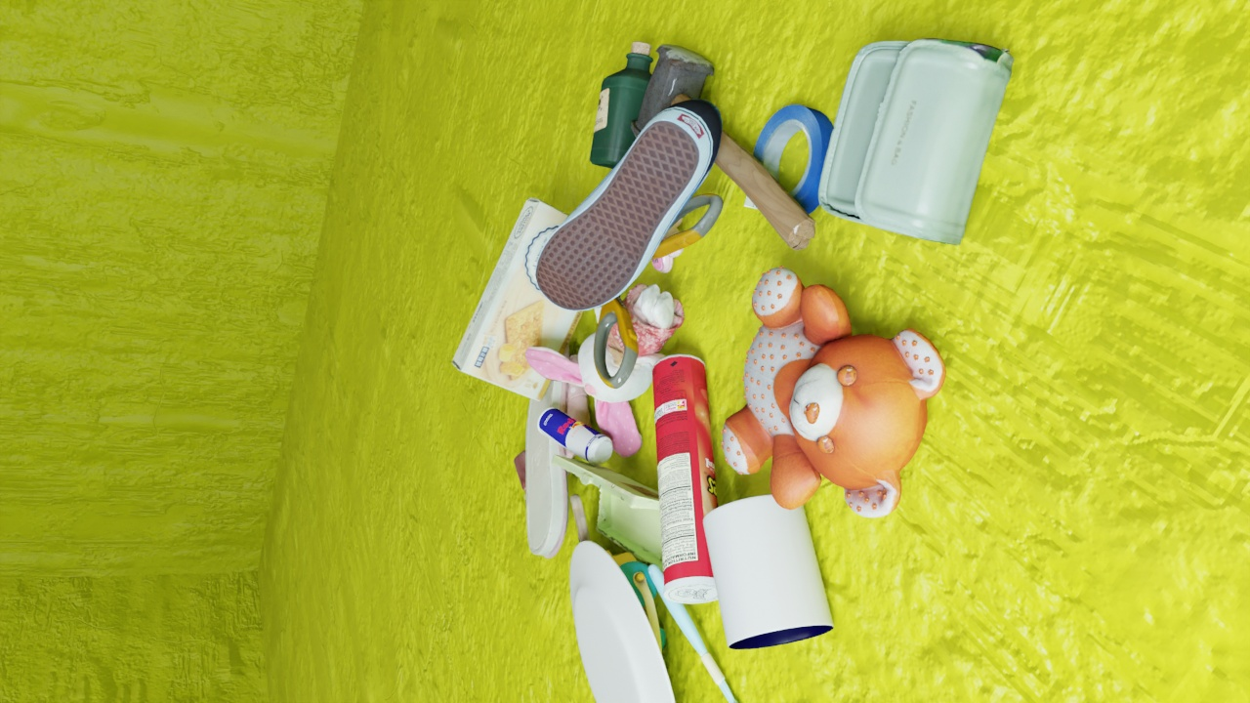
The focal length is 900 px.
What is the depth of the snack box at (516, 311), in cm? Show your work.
Opposite edges: (566, 214), (489, 383)
Physical size across the view ~ 20.9 cm
Apparent size = sqrt((566 - 489)**2 + (383 - 214)**2) = 186 px
Depth = focal length * physical size / apparent size = 900 * 20.9 / 186 = 101.1 cm
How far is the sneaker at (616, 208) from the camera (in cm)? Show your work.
Opposite edges: (720, 114), (544, 295)
Physical size across the view ~ 22.5 cm
Apparent size = sqrt((720 - 544)**2 + (295 - 114)**2) = 252 px
Depth = focal length * physical size / apparent size = 900 * 22.5 / 252 = 80.4 cm
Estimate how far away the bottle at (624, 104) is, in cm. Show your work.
Opposite edges: (636, 41), (603, 166)
Physical size across the view ~ 13.7 cm
Apparent size = sqrt((636 - 603)**2 + (166 - 41)**2) = 129 px
Depth = focal length * physical size / apparent size = 900 * 13.7 / 129 = 95.6 cm
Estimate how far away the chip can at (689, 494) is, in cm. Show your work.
Opposite edges: (679, 354), (694, 604)
Physical size across the view ~ 21.7 cm
Apparent size = sqrt((694 - 679)**2 + (604 - 354)**2) = 250 px
Depth = focal length * physical size / apparent size = 900 * 21.7 / 250 = 78.1 cm
